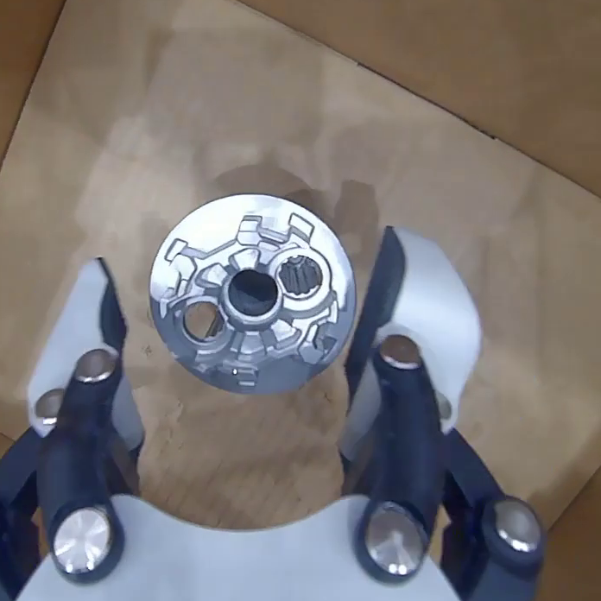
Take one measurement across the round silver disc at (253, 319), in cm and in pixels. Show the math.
True span ≈ 5.7 cm
Edge pixels: (253, 194), (253, 394)
Apparent span = 394 - 194 = 200 px
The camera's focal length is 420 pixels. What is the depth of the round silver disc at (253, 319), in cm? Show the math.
Distance from the camera = focal length * true span / apparent span = 420 * 5.7 / 200 = 12.0 cm
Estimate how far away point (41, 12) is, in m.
0.150
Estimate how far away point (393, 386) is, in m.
0.075
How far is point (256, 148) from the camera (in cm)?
16.0
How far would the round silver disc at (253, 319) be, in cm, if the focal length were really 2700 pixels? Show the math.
Distance from the camera = focal length * true span / apparent span = 2700 * 5.7 / 200 = 77.0 cm
